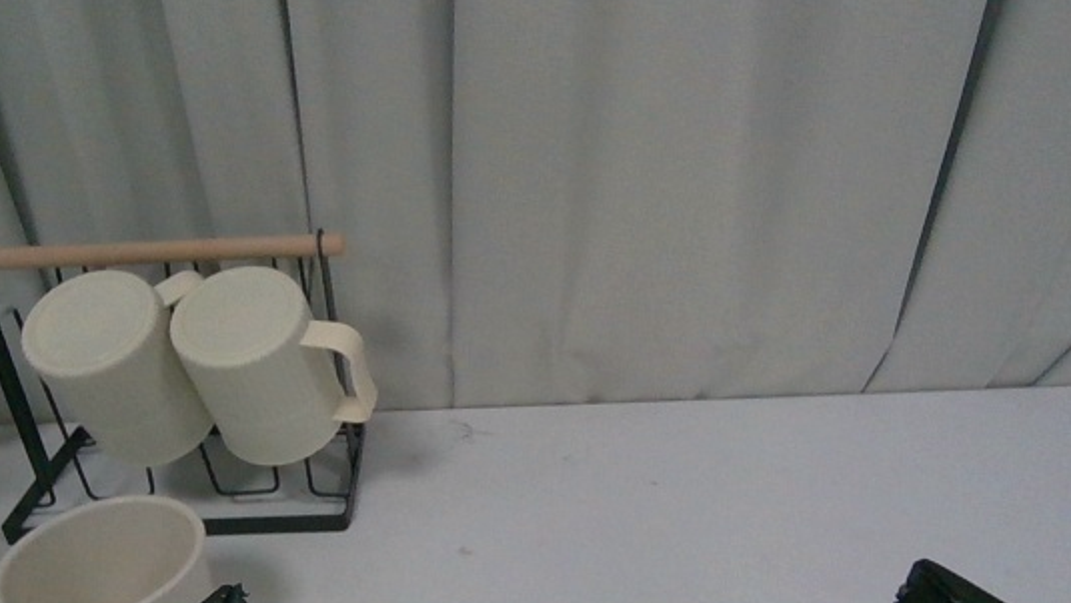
Prompt: Is the cup too wide for the robot's fingers, which open to 4 cm? Answer yes or no.
Response: Yes

Prompt: which way would the cup have to go, left or right, to be in the middle of the frame horizontally?
Response: Right

